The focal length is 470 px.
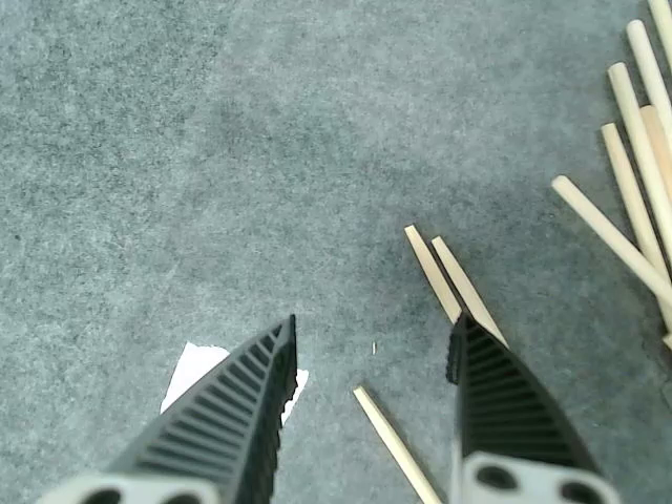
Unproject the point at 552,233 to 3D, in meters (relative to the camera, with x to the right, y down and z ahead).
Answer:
(0.083, -0.007, 0.181)

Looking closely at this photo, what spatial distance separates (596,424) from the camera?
7.02 inches

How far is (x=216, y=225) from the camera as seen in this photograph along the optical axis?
0.632ft

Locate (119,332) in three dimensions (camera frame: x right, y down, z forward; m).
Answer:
(-0.088, 0.033, 0.195)

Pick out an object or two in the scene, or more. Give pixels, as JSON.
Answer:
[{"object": "white scrap", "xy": [194, 368]}]

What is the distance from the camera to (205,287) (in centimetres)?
19.2

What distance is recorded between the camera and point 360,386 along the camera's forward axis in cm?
18.5

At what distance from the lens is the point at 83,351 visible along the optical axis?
0.643 feet

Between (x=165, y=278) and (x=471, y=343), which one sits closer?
(x=471, y=343)

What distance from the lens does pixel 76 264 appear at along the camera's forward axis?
0.648 ft

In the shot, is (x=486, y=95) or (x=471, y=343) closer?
(x=471, y=343)

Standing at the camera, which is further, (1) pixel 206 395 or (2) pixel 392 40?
(2) pixel 392 40

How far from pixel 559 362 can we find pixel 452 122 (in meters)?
0.100

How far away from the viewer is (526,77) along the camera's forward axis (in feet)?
0.602

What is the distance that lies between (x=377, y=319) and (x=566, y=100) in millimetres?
111

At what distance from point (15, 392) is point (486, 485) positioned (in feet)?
0.663

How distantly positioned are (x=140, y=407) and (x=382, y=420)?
9.8 centimetres

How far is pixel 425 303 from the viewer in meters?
0.185
